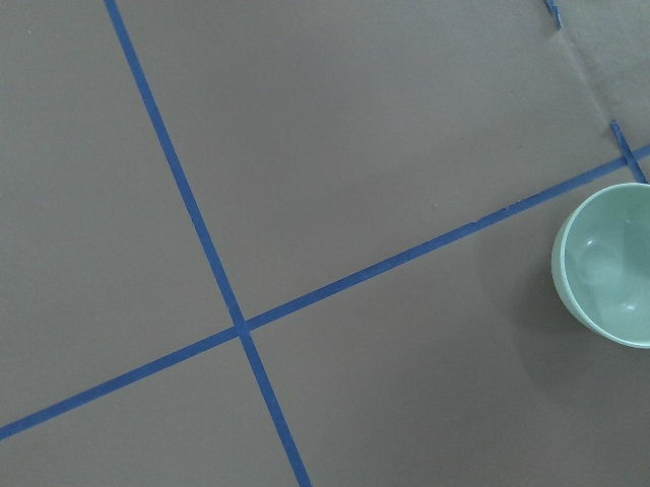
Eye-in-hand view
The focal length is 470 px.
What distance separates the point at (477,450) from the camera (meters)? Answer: Roughly 0.412 meters.
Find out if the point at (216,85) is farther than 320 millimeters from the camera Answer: Yes.
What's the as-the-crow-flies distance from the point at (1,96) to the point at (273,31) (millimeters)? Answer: Roughly 263 millimeters.
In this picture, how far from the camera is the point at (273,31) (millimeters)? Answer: Roughly 458 millimeters.
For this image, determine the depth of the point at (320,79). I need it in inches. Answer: Roughly 17.8 inches.
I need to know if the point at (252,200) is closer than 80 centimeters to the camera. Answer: Yes.
